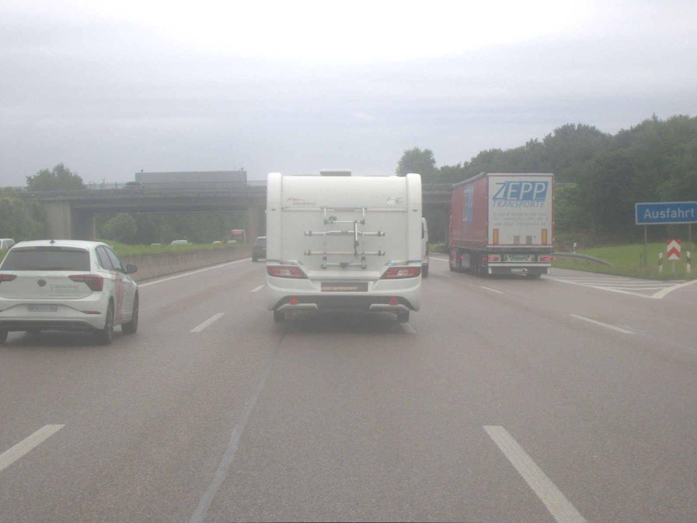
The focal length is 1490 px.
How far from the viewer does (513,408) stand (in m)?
13.6

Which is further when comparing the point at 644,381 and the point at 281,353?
the point at 281,353

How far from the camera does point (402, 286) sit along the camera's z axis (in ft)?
72.5

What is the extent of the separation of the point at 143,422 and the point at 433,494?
4005 millimetres

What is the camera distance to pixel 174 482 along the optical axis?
365 inches

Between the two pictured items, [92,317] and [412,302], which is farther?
[412,302]

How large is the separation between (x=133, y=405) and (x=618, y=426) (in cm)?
437

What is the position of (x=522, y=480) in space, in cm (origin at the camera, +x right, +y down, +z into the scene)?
(111, 139, 958)

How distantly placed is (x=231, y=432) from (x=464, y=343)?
1025cm

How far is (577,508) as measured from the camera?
8.45 metres

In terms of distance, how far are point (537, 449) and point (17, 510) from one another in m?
3.97

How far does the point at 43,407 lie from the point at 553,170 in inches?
1687

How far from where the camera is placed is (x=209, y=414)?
1285 centimetres

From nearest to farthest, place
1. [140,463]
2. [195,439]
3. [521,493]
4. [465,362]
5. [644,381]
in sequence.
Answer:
[521,493] → [140,463] → [195,439] → [644,381] → [465,362]

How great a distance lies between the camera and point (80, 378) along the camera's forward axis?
16.0 m

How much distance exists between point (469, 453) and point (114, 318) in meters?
10.1

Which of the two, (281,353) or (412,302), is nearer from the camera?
(281,353)

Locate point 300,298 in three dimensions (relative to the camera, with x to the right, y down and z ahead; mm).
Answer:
(-703, 537, 22034)

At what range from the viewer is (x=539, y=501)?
879 centimetres

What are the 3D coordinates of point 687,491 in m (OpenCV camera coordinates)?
(2.08, 1.40, 9.17)

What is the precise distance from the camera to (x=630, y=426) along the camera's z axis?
12437 mm

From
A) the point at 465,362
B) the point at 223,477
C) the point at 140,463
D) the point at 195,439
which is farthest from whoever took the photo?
the point at 465,362

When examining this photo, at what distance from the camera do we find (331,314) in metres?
25.2
